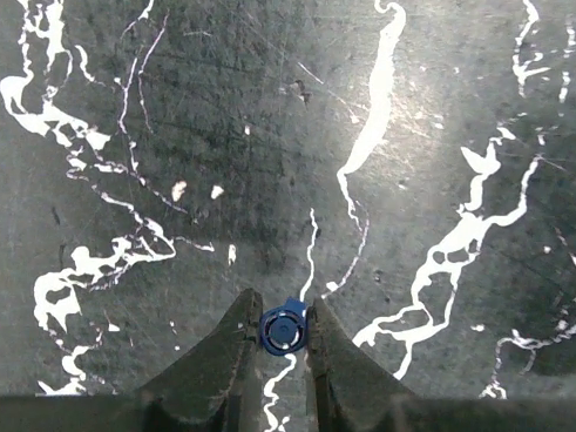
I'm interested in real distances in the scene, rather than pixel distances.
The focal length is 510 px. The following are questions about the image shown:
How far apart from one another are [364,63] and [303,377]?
125mm

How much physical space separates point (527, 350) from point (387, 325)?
0.059 metres

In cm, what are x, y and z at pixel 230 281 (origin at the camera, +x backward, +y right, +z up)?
(-17.6, -2.0, -2.3)

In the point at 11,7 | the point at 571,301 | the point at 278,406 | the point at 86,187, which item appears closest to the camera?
the point at 11,7

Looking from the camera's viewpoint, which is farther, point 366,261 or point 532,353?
point 532,353

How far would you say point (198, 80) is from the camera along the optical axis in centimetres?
14.2

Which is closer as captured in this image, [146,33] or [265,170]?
[146,33]

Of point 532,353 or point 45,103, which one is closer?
point 45,103

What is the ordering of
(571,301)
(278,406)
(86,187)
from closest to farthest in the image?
1. (86,187)
2. (571,301)
3. (278,406)

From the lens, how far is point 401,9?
13.3cm

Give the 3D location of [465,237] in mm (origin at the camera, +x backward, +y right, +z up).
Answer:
(-169, 59, -7)

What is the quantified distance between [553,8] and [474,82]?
0.084ft

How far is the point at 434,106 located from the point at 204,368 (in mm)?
100

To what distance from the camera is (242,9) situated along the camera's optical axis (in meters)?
0.133

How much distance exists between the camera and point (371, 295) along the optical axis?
181mm

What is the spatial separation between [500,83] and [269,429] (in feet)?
0.543

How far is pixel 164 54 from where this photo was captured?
13.8 centimetres

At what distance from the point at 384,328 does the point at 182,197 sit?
0.292 feet

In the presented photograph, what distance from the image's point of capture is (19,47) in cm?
13.7

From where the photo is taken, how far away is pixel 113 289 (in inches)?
7.00

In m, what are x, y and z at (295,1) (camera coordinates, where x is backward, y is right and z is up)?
(-0.132, 0.002, 0.054)

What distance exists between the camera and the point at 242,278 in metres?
0.176

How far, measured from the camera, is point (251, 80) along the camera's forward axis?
0.466 feet
